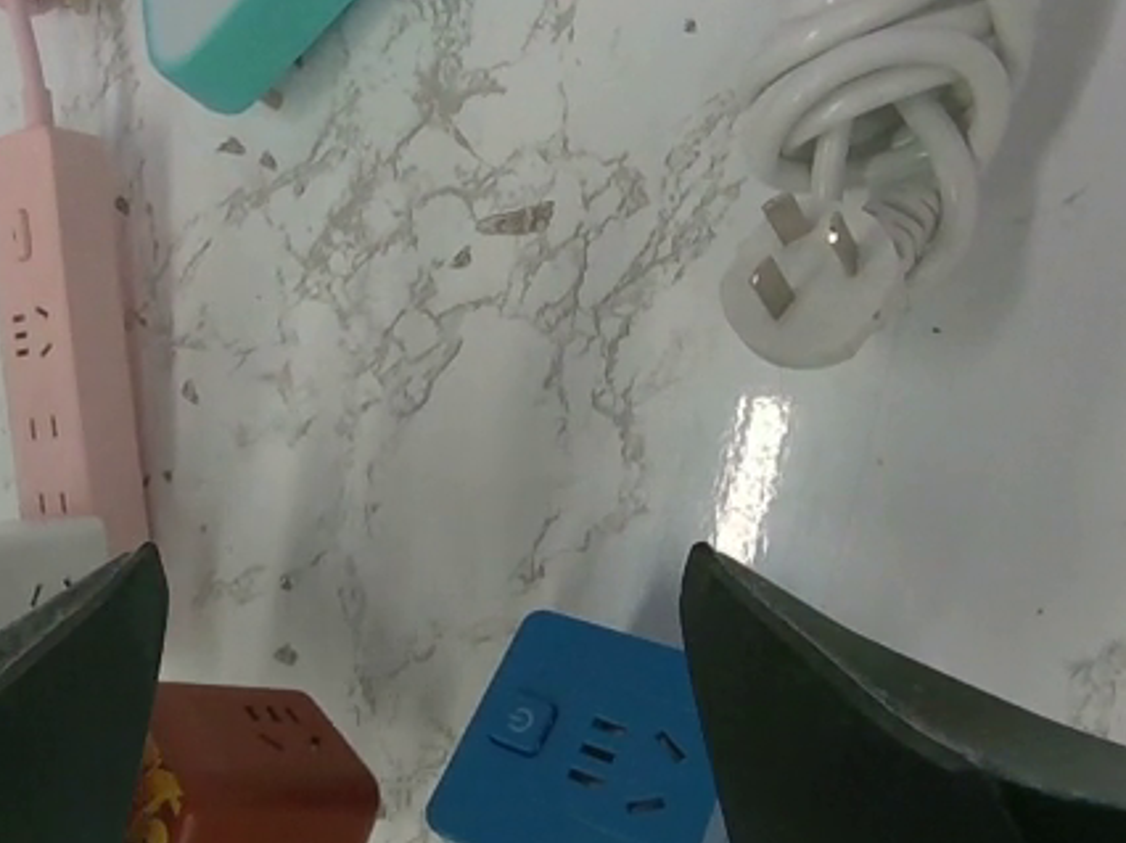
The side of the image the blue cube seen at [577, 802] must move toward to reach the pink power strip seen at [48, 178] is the left.
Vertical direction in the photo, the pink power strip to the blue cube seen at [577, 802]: down.
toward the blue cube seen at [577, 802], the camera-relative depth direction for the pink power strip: closer
